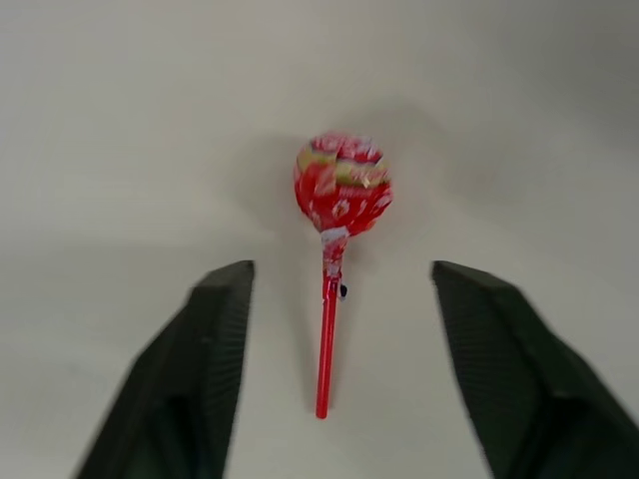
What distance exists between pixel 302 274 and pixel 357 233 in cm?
2.7

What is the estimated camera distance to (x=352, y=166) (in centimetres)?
11.5

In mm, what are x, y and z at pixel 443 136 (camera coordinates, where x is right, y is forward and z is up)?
(43, 135, 36)

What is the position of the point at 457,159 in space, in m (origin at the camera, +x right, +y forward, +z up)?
(0.048, 0.134, 0.028)

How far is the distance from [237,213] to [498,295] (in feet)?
0.297

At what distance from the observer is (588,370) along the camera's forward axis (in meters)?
0.065

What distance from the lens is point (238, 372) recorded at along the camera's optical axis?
0.083m

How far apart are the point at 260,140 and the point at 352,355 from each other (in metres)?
0.081

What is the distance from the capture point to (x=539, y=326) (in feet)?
0.223

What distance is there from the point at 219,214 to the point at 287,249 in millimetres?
27

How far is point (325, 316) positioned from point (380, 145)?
62 millimetres

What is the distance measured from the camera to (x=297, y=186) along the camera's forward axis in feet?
0.397

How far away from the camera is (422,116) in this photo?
0.135 m

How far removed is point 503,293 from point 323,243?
59 millimetres

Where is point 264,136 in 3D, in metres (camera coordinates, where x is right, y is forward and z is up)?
(-0.019, 0.135, 0.036)

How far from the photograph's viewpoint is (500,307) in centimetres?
7.2

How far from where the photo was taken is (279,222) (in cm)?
13.6

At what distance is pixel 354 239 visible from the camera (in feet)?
0.441
